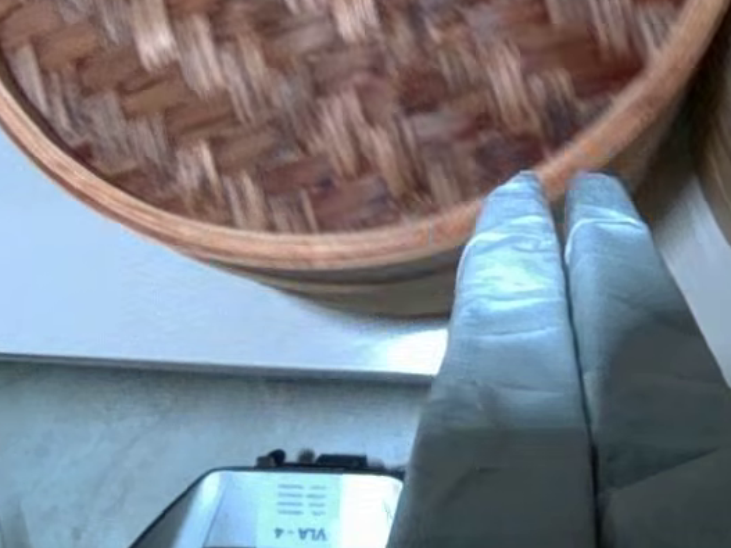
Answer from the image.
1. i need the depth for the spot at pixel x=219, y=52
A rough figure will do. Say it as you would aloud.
Thirty-one centimetres.
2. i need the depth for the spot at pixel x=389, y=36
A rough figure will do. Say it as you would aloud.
Twenty-nine centimetres.
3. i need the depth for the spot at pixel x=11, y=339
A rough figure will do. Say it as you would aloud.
Forty-five centimetres.
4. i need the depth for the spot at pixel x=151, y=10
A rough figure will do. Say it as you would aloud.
Thirty-one centimetres.
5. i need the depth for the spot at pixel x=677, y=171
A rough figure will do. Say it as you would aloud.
Forty centimetres.
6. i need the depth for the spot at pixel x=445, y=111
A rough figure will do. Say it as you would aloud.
Twenty-eight centimetres.
